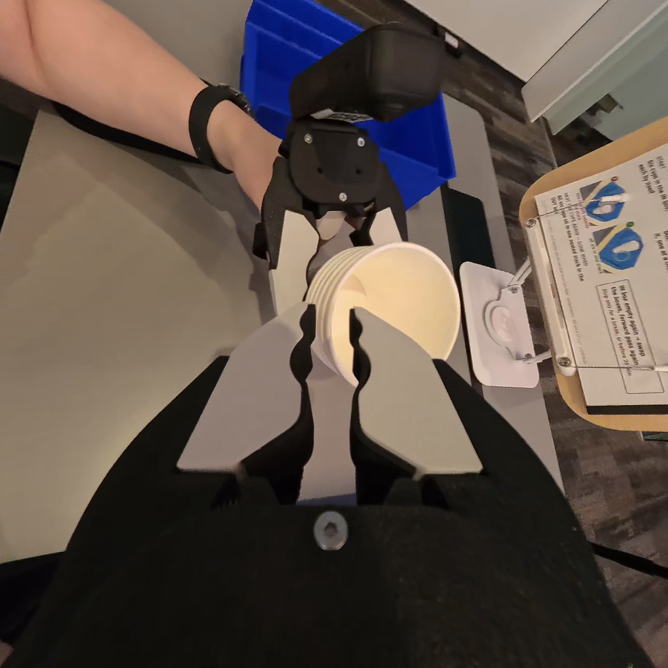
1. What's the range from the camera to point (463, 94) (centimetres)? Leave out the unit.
222.7
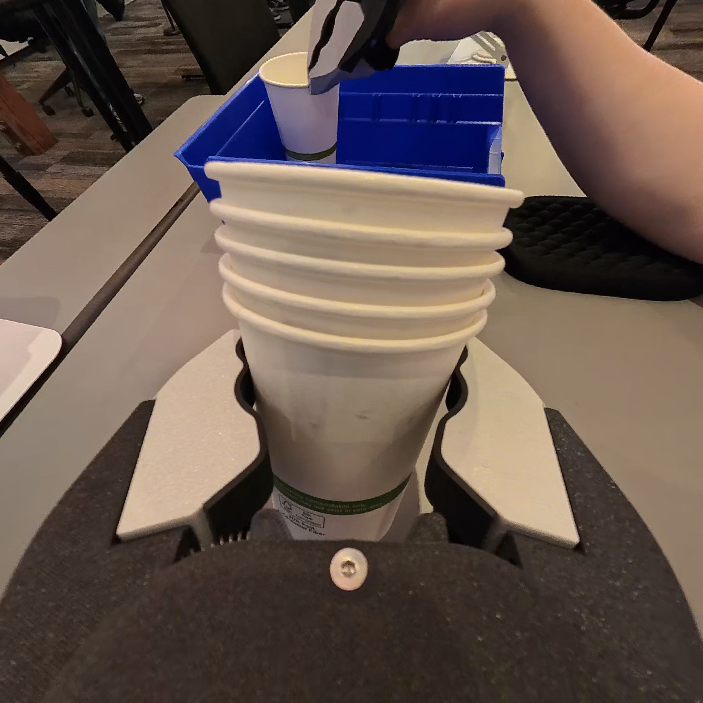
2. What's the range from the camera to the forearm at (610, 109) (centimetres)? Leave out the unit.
24.1
